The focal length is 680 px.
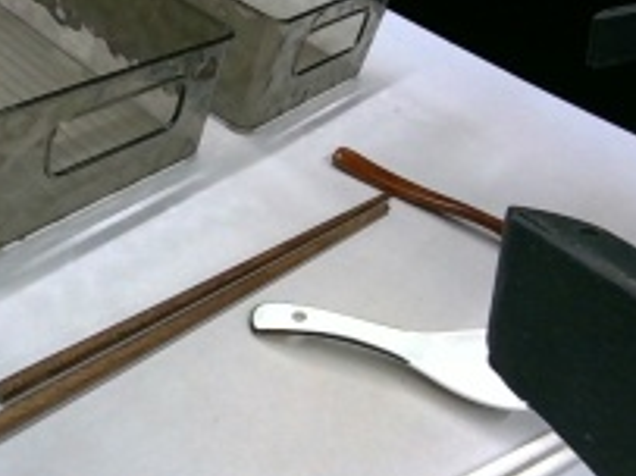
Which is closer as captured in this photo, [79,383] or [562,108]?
[79,383]

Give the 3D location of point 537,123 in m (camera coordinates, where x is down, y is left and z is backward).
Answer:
(-0.088, -0.163, -0.554)

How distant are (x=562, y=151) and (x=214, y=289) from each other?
325 mm

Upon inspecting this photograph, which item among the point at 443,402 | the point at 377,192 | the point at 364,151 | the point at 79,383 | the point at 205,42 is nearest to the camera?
the point at 79,383

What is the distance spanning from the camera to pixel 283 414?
0.899ft

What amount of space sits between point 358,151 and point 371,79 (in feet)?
0.347

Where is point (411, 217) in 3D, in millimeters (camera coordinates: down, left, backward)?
(-12, -51, -406)

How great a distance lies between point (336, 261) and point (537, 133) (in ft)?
0.846

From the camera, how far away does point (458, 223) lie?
416mm

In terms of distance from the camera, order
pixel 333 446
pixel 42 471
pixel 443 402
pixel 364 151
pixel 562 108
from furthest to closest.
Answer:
pixel 562 108 → pixel 364 151 → pixel 443 402 → pixel 333 446 → pixel 42 471

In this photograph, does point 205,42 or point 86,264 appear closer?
point 86,264

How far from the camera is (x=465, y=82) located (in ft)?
1.874

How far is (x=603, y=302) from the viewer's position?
8.4 cm

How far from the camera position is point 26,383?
238 millimetres

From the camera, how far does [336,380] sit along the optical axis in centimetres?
29.6

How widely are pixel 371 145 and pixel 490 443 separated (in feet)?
0.687

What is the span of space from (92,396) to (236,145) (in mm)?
194

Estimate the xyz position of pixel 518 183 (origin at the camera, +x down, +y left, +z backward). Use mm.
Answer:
(-37, -127, -475)

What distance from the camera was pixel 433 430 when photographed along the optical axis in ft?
0.972

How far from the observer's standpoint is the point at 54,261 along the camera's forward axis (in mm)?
286

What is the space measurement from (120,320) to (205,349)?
0.037 meters

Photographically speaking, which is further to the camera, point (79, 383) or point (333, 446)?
point (333, 446)

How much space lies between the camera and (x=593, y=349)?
0.282ft
